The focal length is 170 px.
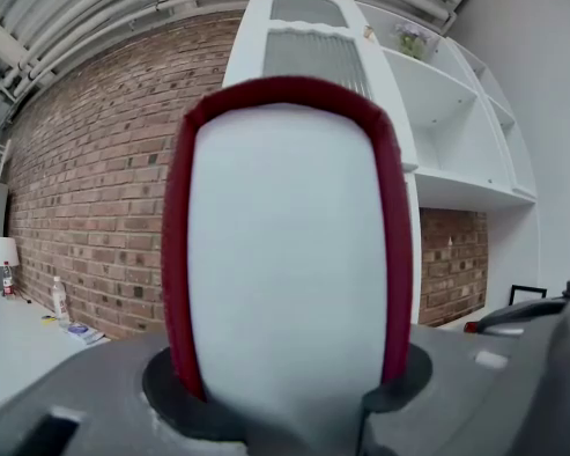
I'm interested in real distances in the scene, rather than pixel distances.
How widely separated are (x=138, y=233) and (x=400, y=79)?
0.93 metres

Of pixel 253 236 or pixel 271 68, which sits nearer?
pixel 253 236

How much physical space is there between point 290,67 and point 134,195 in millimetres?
630

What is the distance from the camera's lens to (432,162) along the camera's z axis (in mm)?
503

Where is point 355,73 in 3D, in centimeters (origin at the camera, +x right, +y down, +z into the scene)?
(12.3, -27.5, 23.5)

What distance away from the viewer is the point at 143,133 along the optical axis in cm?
53.0

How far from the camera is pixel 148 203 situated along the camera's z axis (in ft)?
1.67

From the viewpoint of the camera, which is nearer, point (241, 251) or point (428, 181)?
point (241, 251)

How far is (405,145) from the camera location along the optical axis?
0.22m

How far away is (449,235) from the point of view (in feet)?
1.78

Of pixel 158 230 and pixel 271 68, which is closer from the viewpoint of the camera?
pixel 271 68

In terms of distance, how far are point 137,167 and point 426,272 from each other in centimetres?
113.5

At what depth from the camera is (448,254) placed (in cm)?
53.7

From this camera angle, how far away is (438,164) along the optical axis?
0.50 meters

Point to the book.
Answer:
[285,248]

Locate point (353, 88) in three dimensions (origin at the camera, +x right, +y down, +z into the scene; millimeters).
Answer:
(111, -231, 231)

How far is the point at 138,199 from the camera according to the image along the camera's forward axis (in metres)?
0.51

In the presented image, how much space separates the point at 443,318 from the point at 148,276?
1119 mm
